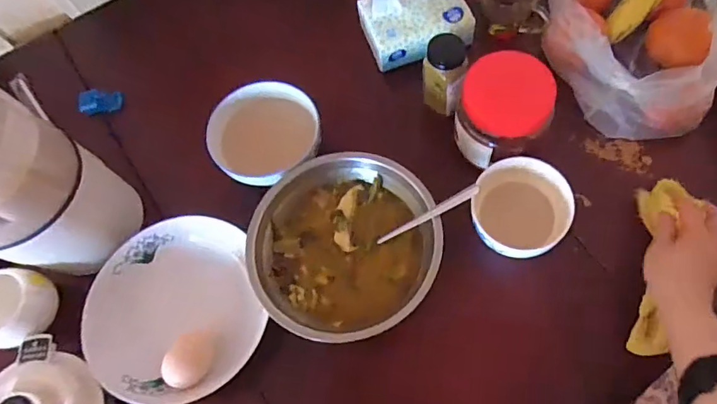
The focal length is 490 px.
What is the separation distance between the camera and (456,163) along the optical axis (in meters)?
0.59

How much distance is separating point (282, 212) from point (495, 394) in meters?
0.31

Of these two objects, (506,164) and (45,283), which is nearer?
(506,164)

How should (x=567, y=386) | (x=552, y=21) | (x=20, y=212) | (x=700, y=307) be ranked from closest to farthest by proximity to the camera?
(x=700, y=307), (x=20, y=212), (x=567, y=386), (x=552, y=21)

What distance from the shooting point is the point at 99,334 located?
539 mm

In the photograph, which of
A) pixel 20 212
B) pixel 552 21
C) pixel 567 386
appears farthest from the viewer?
pixel 552 21

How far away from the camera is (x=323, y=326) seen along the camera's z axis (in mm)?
496

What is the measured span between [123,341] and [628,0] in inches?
28.05

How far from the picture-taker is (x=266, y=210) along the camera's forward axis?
534 mm

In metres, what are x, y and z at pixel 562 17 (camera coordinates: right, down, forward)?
(0.250, -0.226, 0.560)

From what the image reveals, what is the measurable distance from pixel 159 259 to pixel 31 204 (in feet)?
0.46

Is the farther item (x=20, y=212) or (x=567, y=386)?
(x=567, y=386)

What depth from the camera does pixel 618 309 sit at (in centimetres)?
51.1

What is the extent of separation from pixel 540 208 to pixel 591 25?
0.23 m

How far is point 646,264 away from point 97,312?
1.867ft

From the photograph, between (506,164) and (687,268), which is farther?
(506,164)

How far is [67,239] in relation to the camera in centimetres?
55.5

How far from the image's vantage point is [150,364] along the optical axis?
539mm

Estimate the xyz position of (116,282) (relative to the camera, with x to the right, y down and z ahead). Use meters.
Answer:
(-0.253, 0.086, 0.566)

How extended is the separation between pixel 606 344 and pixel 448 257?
204mm

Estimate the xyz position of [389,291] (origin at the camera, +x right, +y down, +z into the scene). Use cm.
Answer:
(3.6, 9.5, 51.3)

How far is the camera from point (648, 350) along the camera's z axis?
1.499 ft

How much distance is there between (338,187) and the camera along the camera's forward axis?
22.14 inches
